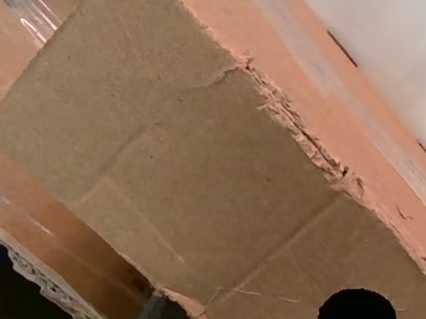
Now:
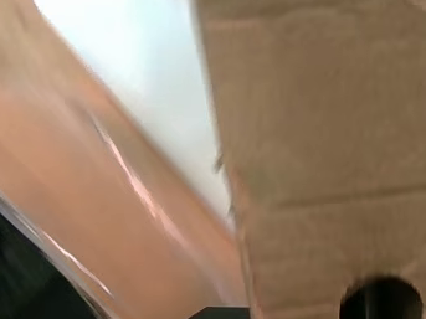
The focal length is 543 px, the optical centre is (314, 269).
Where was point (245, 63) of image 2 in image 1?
moved
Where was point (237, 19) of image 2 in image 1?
moved
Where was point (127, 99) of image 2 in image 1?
out of view
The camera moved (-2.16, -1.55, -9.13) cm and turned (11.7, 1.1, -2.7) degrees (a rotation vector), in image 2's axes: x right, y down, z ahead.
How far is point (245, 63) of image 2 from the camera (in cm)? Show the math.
In image 1: it moved, so can't triangulate
Depth by eye ≈ 10.5 cm
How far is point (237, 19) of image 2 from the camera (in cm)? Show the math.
In image 1: it moved, so can't triangulate
Depth by eye ≈ 10.3 cm
